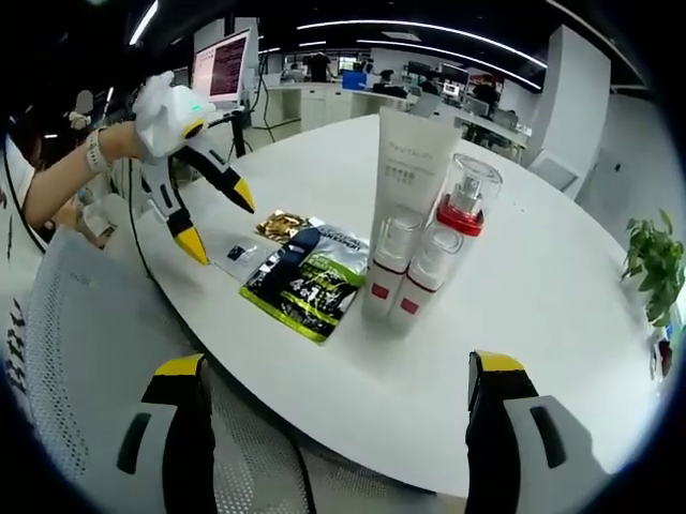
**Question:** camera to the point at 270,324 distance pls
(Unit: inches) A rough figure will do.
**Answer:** Approximately 9 inches.

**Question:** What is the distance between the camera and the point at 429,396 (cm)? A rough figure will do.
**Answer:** The point at 429,396 sits about 17 centimeters away.

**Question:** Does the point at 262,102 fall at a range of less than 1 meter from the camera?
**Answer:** no

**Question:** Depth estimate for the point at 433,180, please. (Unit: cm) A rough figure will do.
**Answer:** 15 centimeters or so.

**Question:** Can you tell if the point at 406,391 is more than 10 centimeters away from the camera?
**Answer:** yes

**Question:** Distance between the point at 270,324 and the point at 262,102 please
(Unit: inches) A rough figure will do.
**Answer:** About 144 inches apart.

